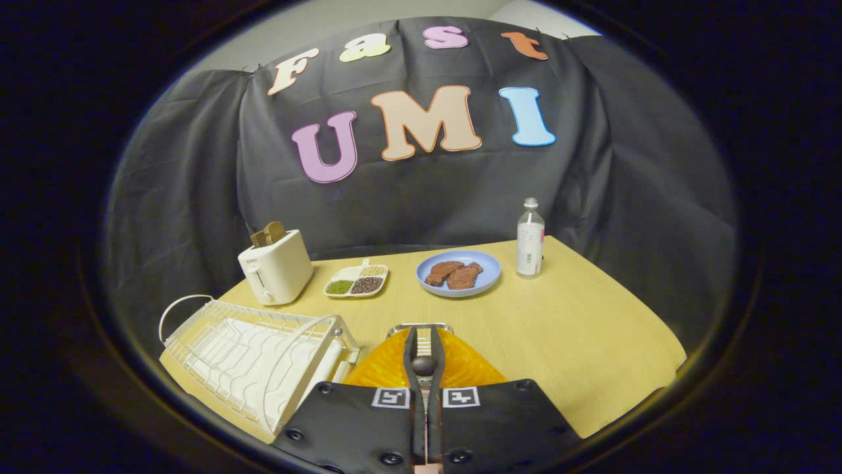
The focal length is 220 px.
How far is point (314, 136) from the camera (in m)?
0.702
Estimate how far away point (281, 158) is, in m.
0.735
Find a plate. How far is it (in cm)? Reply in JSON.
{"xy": [457, 255], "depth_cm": 59.2}
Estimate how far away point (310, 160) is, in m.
0.742
